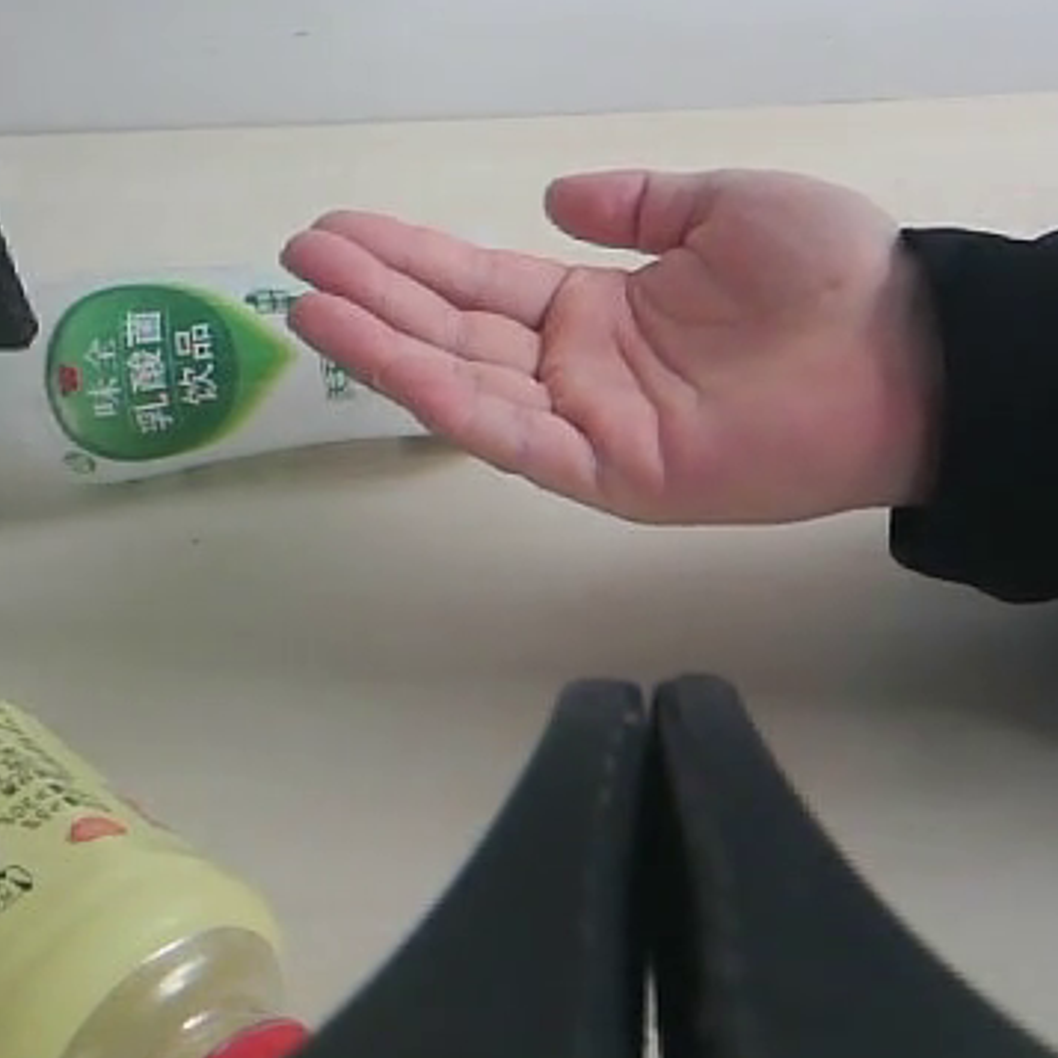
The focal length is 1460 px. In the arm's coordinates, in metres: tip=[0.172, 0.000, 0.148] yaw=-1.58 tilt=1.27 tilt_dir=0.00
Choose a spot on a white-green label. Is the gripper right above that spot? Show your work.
White-green label: pixel (176, 383)
Spot straight below the gripper: below the picture
Offset right in the picture ≈ -0.130 m
Offset up in the picture ≈ 0.257 m
Picture right, in the arm's axes = (cos(yaw), sin(yaw)) = (cos(-1.58), sin(-1.58)) = (-0.009, -1.000)
Picture up, in the arm's axes = (-sin(yaw), cos(yaw)) = (1.000, -0.009)
Move = offset right × picture right + offset up × picture up = -0.130 × (-0.009, -1.000) + 0.257 × (1.000, -0.009) = (0.258, 0.128) m
Goal = tip + move = (0.172, 0.000) + (0.258, 0.128) = (0.430, 0.128) m
Distance to move = √(0.258² + 0.128²) = 0.288 m
Lined up (within 0.02 m)? 0.288 ≥ 0.02, so no
